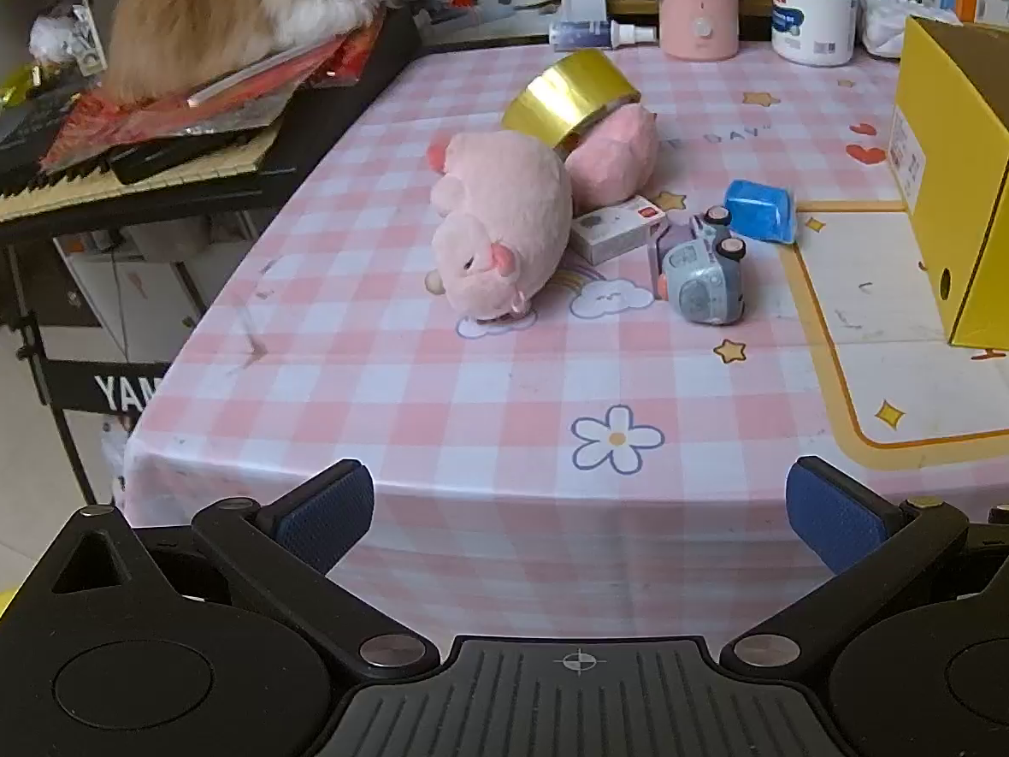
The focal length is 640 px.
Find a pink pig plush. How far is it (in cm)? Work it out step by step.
Location: (498, 225)
Edges: (437, 224), (570, 229)
Size in pixels = sqrt((570 - 437)**2 + (229 - 224)**2) = 133 px
Physical size ~ 7.1 cm
Distance = focal length * physical size / size in pixels = 640 * 7.1 / 133 = 34.2 cm
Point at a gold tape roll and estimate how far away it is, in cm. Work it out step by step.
Location: (570, 96)
Edges: (542, 72), (588, 132)
Size in pixels = sqrt((588 - 542)**2 + (132 - 72)**2) = 76 px
Physical size ~ 5.0 cm
Distance = focal length * physical size / size in pixels = 640 * 5.0 / 76 = 42.1 cm
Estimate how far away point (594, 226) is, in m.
0.383
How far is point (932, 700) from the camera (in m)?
0.047
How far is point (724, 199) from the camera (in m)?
0.387
